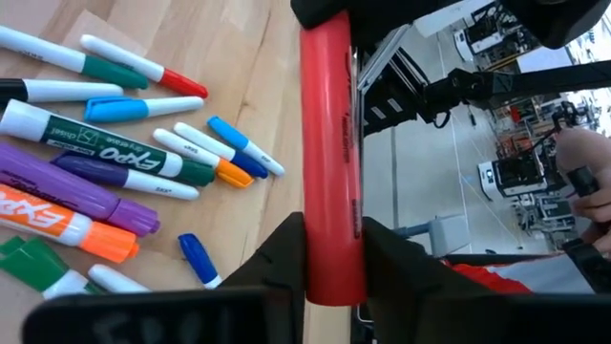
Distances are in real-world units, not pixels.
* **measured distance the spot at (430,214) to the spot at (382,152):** 860 millimetres
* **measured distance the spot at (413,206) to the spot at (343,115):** 2651 millimetres
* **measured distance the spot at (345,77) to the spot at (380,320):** 72 millimetres
